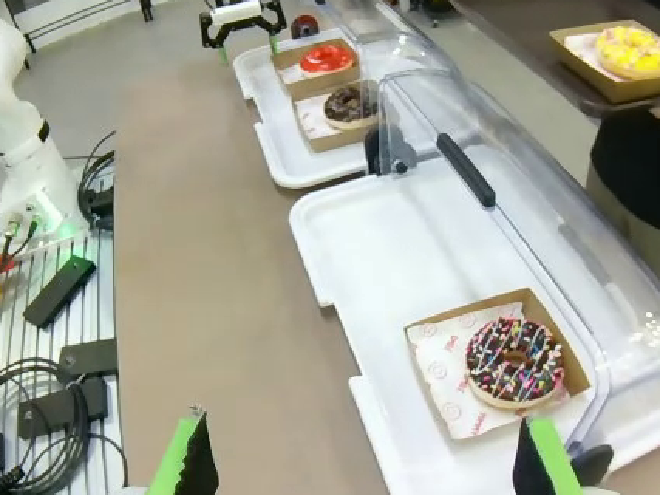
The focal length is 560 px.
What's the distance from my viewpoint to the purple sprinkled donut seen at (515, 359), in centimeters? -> 48.8cm
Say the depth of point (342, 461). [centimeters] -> 48.9cm
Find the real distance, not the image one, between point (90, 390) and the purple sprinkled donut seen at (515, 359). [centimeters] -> 58.4cm
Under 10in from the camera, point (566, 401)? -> No
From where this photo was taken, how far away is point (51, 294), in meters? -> 0.888m
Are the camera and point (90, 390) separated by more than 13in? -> Yes
